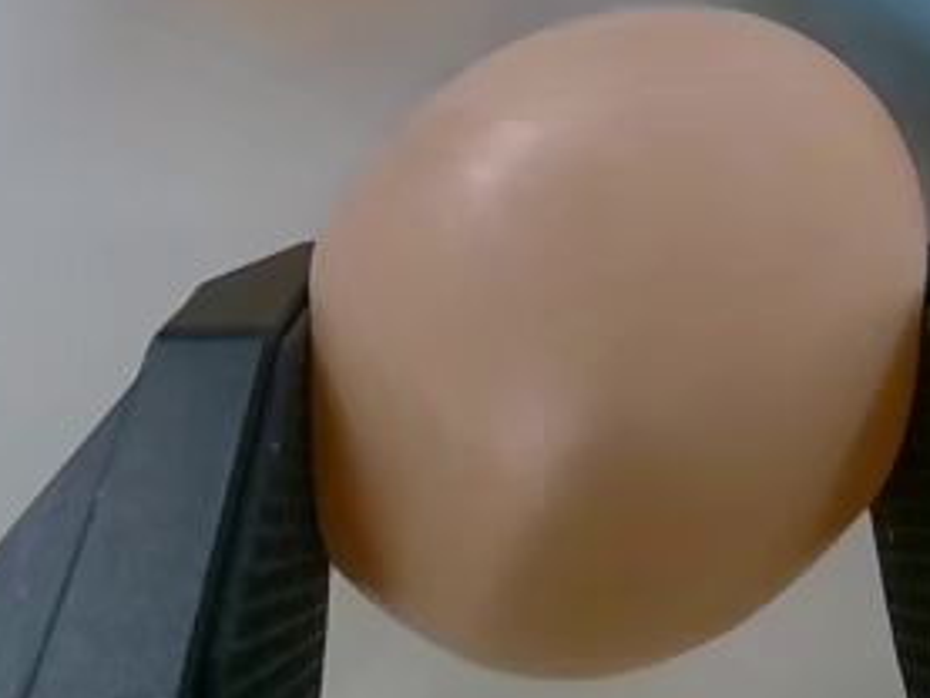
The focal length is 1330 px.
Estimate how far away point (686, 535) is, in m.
0.07
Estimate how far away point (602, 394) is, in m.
0.07
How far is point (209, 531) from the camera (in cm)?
6.3
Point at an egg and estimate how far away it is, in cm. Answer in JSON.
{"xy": [622, 276], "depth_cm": 7.3}
